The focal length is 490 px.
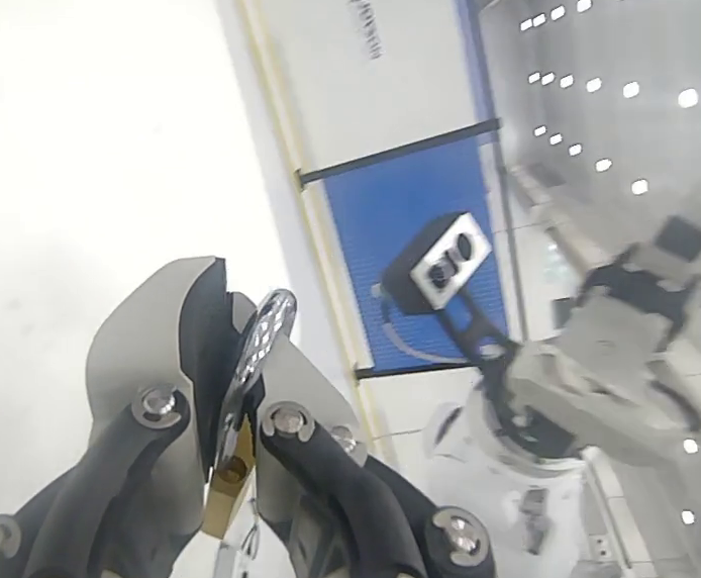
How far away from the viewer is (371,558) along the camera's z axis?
0.224ft

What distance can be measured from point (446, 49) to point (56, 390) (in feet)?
9.124

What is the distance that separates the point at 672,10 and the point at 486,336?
591.1 centimetres

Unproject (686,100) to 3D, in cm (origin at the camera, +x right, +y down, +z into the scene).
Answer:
(304.6, -171.9, 499.5)

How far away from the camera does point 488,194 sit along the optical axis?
9.644 ft

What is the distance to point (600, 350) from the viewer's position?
0.263 metres

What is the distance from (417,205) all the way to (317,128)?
745 millimetres

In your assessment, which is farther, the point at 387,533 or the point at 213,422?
the point at 213,422

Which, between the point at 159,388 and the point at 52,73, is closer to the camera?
the point at 159,388

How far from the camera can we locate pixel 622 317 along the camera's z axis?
0.885 feet

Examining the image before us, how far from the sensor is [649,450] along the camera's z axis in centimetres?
21.8

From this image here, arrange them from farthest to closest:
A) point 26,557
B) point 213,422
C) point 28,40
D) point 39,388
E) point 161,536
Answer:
point 28,40 > point 39,388 > point 213,422 > point 161,536 > point 26,557

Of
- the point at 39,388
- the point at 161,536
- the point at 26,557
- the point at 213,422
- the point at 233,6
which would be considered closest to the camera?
the point at 26,557

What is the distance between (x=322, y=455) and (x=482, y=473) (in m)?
0.284

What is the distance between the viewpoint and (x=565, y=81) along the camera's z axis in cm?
614.8

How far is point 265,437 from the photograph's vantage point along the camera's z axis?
90mm

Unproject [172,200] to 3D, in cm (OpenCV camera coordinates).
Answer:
(-14.0, -7.1, 36.7)

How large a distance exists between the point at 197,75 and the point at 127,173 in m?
0.189

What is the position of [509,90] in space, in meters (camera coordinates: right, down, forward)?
(1.856, -2.353, 6.243)

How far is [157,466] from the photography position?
7.9 centimetres

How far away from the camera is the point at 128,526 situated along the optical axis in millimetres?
70

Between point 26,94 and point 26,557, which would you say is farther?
point 26,94

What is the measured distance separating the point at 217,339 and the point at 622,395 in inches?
7.93
